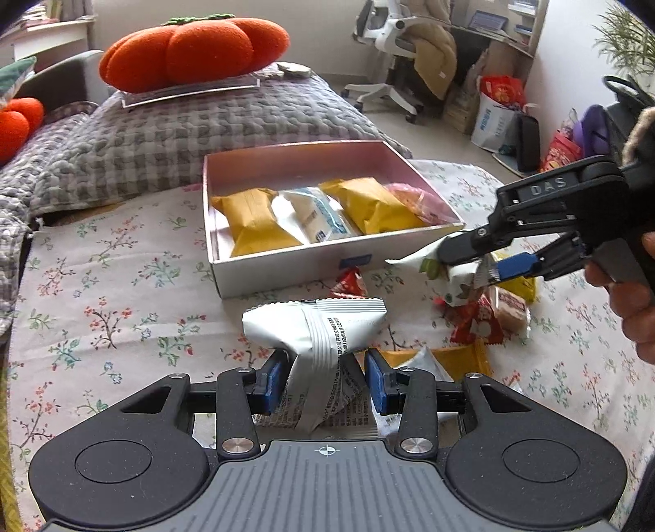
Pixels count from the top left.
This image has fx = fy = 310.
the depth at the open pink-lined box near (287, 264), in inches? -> 9.8
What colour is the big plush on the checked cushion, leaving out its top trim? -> The big plush is orange.
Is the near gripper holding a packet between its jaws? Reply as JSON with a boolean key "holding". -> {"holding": true}
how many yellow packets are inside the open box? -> two yellow packets
